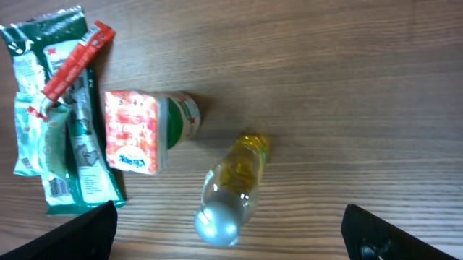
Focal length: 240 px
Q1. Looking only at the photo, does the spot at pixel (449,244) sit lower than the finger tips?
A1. yes

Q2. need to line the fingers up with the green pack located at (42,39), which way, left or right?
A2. left

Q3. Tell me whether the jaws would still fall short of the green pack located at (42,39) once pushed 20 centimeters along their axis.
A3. yes

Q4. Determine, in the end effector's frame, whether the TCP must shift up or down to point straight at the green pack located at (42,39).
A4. up

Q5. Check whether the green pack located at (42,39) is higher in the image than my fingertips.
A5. yes

